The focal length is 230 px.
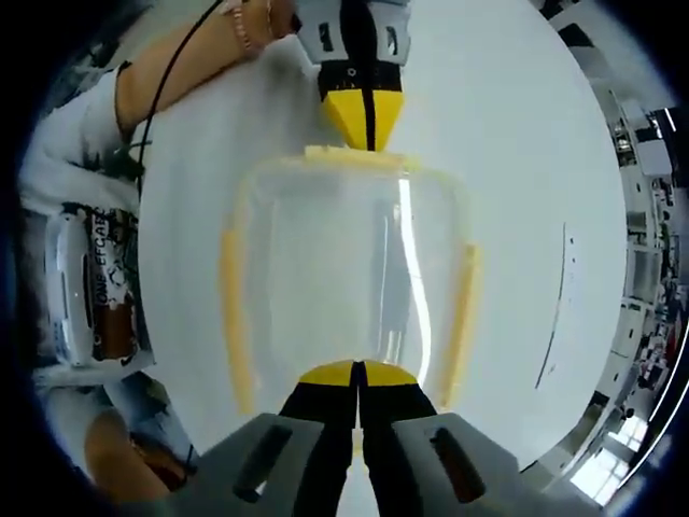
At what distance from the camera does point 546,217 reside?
0.240 m

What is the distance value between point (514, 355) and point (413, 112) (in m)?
0.340

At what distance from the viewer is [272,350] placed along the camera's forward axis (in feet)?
0.642

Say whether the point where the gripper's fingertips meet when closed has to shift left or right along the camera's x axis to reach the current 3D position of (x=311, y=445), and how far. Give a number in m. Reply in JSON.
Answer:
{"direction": "left", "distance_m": 0.023}

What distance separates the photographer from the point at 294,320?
0.197 metres

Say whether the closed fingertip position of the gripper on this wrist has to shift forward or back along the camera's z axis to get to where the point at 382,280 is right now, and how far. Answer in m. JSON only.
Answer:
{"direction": "forward", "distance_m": 0.079}

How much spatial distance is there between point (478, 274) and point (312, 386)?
0.696 ft

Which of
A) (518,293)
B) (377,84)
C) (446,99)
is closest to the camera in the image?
(377,84)

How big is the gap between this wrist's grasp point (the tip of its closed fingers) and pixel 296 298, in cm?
9.6

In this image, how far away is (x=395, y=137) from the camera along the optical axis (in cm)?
19.8

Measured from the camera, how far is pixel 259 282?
0.621 ft

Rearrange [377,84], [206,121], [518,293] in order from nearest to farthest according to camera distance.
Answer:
[377,84], [206,121], [518,293]

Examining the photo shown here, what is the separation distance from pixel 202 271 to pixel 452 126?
11.85 inches

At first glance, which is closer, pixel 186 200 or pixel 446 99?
pixel 186 200

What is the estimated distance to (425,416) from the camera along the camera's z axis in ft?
0.198

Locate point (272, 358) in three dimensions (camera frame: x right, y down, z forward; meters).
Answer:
(-0.081, 0.093, 0.196)

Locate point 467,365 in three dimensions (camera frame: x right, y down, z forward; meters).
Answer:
(0.136, 0.126, 0.234)

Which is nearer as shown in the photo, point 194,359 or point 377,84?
point 377,84

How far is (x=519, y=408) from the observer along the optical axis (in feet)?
0.891

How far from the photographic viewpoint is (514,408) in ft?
0.878

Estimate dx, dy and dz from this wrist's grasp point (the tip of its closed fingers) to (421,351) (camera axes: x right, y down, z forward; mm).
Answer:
(57, 38, 93)

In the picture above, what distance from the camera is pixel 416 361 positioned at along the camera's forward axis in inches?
8.67

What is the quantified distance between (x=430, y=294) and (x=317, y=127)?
0.195m

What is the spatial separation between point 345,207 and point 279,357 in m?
0.153

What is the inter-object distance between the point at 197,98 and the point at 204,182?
0.379ft

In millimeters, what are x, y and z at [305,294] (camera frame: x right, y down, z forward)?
(-45, 28, 196)
